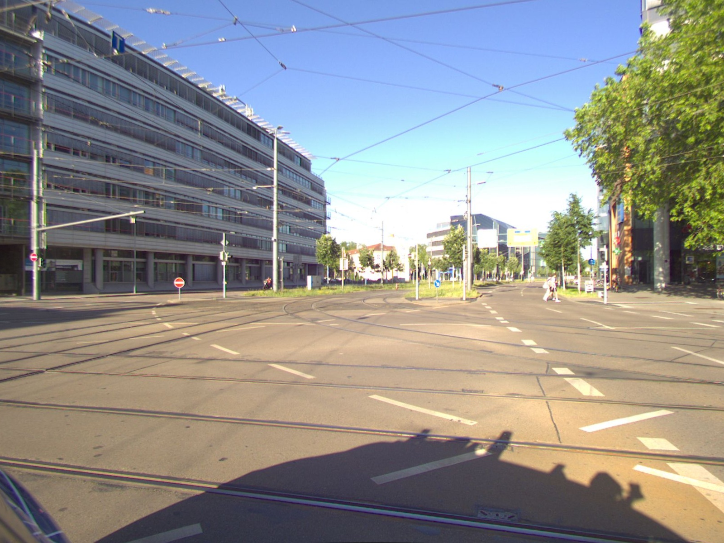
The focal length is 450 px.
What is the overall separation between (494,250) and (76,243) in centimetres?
4629

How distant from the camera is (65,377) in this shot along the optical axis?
7.83 meters

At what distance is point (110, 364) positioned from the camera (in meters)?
9.01

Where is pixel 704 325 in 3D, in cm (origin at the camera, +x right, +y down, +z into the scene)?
(1274, 196, 1641)

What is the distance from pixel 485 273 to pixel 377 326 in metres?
63.5

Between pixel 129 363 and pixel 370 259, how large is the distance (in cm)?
5101

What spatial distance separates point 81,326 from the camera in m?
17.2

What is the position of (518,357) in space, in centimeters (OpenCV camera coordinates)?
(324, 174, 925)

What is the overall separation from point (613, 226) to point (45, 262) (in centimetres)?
6390

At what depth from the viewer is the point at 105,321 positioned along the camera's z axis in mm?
19454

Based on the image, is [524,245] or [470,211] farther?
[524,245]

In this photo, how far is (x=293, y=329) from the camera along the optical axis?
1562 centimetres

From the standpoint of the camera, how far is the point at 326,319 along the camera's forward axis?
64.6 ft

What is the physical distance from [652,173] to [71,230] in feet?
133

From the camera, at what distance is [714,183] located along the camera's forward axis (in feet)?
76.5

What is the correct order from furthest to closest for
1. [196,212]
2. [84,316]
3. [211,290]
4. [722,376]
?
[211,290]
[196,212]
[84,316]
[722,376]

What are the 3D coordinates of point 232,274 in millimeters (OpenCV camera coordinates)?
(-18586, 415, 65827)

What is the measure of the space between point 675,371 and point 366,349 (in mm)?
6147

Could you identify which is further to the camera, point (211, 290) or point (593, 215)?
point (211, 290)

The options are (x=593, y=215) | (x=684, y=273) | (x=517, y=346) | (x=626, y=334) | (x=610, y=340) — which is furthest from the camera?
(x=684, y=273)

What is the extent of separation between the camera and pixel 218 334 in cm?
1427

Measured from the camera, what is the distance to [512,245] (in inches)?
2269

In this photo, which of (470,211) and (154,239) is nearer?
(470,211)
